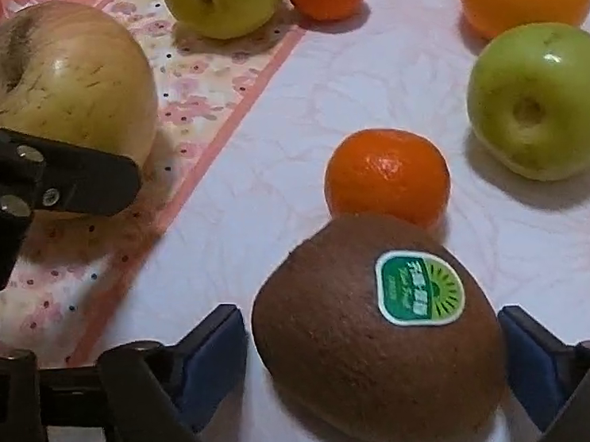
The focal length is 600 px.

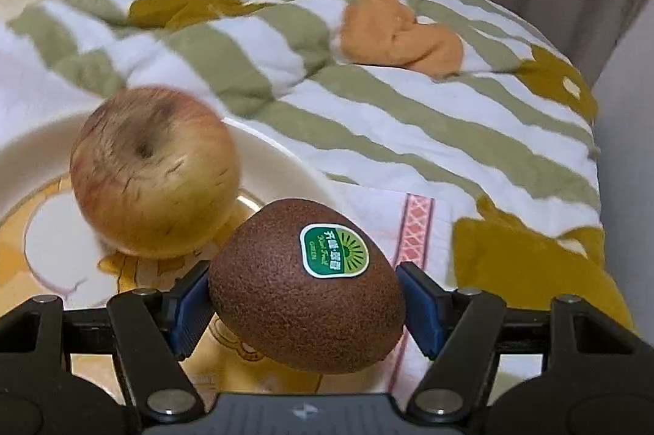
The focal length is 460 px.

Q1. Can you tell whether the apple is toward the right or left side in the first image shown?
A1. Right.

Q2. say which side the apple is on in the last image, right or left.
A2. Left.

